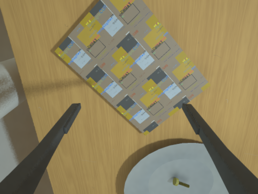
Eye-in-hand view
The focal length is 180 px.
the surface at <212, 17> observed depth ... 25 centimeters
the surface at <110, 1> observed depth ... 23 centimeters
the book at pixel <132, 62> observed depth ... 26 centimeters
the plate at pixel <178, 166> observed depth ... 35 centimeters
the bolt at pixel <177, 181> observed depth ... 35 centimeters
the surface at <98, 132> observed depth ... 32 centimeters
